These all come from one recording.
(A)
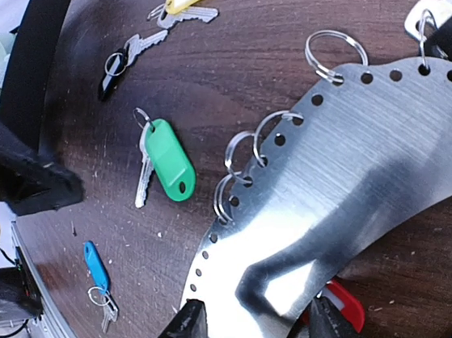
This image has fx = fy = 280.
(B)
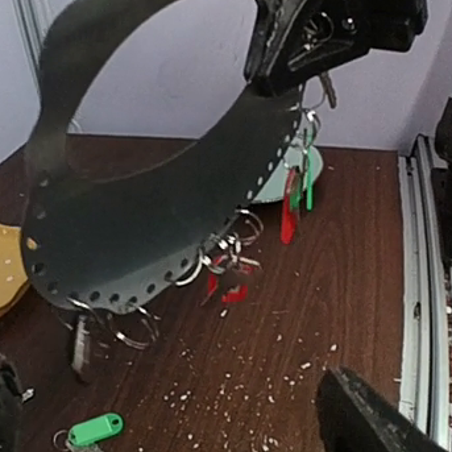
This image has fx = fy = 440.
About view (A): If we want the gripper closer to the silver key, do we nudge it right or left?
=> right
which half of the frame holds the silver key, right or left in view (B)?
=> left
